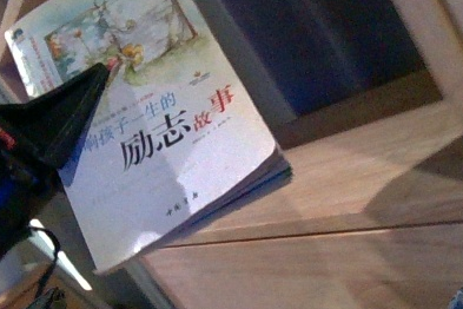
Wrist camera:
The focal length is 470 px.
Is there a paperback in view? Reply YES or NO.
YES
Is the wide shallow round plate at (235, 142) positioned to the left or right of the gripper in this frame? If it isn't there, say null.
null
